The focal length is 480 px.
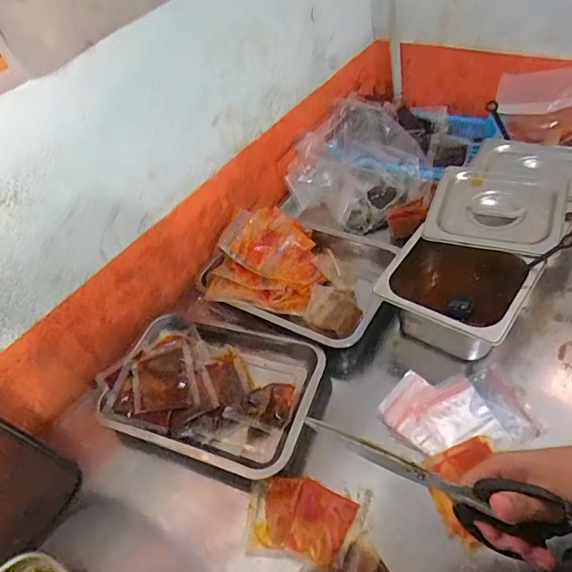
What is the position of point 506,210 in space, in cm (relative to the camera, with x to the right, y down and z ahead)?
(31.8, -10.9, 68.6)

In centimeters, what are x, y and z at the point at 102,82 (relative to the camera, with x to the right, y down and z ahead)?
(-22.8, -25.4, 59.2)

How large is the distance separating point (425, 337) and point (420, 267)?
106 millimetres

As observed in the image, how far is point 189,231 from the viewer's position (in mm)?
856

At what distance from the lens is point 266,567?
54.3 cm

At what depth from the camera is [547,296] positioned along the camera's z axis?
2.309 feet

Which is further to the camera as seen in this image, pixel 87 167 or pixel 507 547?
pixel 87 167

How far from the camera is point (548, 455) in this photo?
1.215 ft

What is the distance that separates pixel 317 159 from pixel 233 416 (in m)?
0.53

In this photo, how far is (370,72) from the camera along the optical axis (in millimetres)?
997

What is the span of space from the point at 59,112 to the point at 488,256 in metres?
0.57

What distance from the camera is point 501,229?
2.172ft

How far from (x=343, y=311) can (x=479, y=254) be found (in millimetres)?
207

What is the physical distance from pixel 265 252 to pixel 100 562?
50.2cm

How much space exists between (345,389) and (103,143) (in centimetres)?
49.7

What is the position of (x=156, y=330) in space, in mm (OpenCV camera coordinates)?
(-204, 70, 751)

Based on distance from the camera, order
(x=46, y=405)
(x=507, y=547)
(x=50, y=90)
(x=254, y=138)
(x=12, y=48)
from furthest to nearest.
(x=254, y=138)
(x=46, y=405)
(x=50, y=90)
(x=12, y=48)
(x=507, y=547)

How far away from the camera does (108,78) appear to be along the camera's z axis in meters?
0.60

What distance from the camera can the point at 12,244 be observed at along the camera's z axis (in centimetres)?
57.5

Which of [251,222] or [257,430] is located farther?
[251,222]

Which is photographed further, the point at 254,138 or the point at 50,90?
the point at 254,138

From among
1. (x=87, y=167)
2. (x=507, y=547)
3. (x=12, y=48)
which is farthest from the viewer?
(x=87, y=167)

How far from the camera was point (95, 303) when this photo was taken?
0.71 m
